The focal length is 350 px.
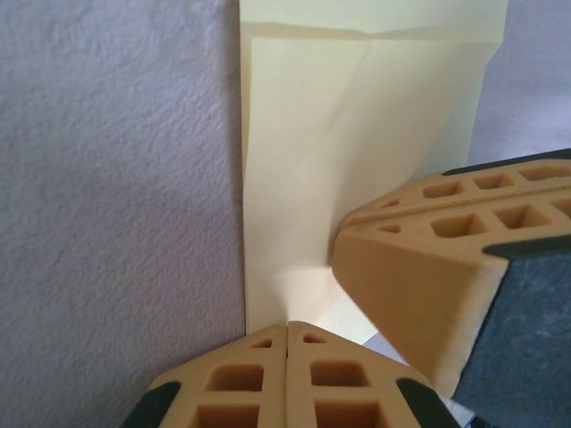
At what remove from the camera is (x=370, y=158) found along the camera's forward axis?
91 mm

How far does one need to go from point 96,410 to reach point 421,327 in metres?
0.066

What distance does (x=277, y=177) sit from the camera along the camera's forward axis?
7.4 centimetres

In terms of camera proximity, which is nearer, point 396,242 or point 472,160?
point 396,242

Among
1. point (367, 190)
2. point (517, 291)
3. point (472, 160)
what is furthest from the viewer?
point (472, 160)

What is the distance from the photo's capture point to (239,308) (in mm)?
80

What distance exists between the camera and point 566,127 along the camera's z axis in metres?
0.202

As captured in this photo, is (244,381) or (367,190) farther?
(367,190)

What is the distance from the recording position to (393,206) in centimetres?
9.1

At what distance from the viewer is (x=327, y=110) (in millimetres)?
76

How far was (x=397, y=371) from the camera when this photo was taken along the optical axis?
6.5 centimetres

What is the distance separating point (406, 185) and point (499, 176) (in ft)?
0.078

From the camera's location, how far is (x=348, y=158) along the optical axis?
0.280 feet

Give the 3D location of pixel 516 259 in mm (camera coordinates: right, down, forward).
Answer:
(40, 8, 59)

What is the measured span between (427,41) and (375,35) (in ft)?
0.071

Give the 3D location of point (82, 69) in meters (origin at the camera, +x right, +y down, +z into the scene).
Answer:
(-0.027, -0.020, 0.047)

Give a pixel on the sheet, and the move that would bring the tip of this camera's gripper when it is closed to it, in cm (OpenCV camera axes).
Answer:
(358, 134), offset (1.8, -5.3, -0.9)

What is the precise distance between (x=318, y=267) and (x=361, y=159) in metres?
0.031
